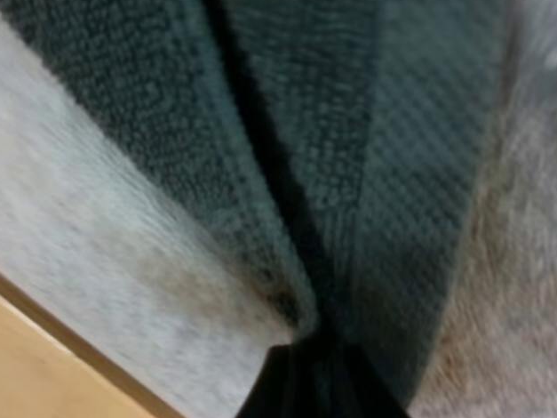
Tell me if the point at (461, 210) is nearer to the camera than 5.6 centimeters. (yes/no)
No

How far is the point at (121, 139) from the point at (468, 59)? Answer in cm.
Somewhere around 7.3 centimeters.

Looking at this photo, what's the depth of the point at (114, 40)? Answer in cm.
The depth is 10.8 centimeters.

